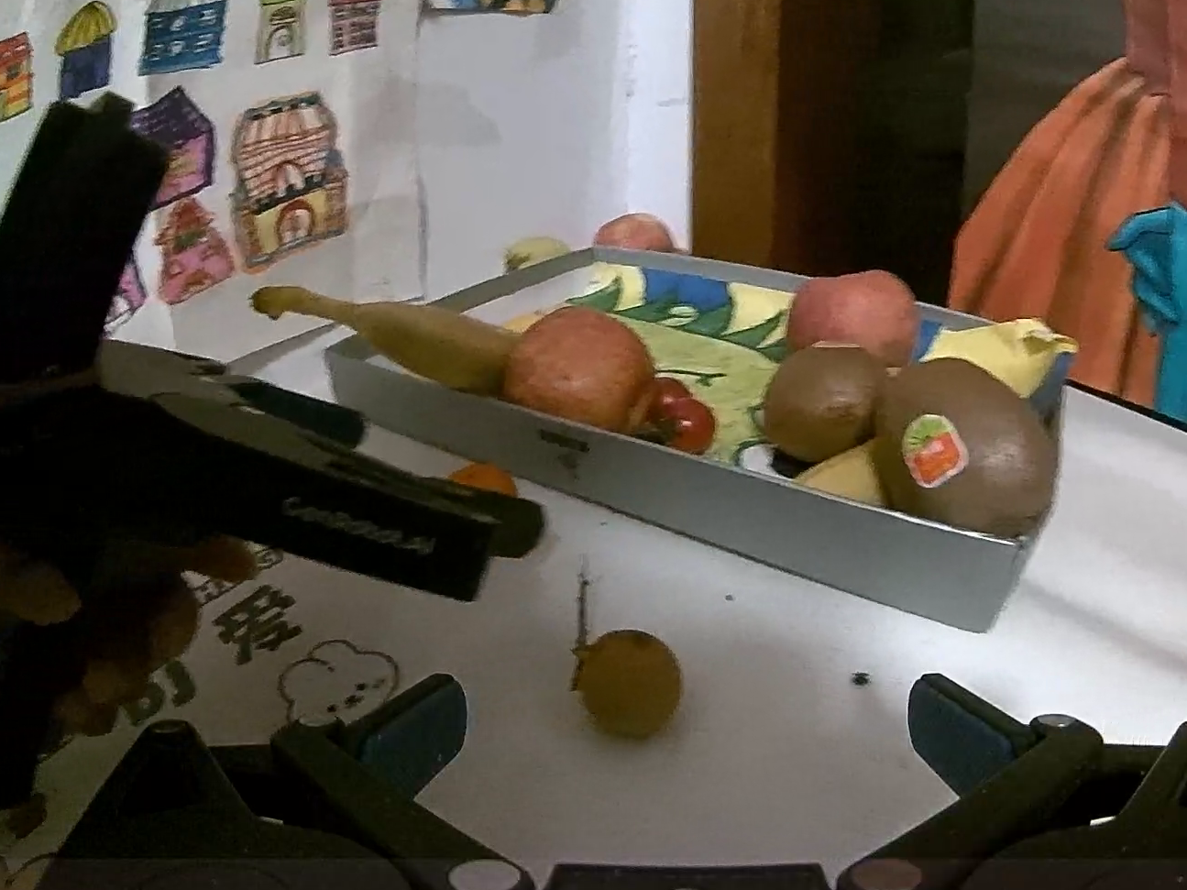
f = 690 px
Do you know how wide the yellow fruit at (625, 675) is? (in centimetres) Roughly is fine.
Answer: about 3 centimetres
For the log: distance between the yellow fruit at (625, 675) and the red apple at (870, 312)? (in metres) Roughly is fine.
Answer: about 0.23 metres
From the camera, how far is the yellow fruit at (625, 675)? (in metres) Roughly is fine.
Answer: about 0.17 metres
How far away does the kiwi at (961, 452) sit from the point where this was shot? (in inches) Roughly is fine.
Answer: about 7 inches
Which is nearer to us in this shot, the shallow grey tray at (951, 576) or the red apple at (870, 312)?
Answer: the shallow grey tray
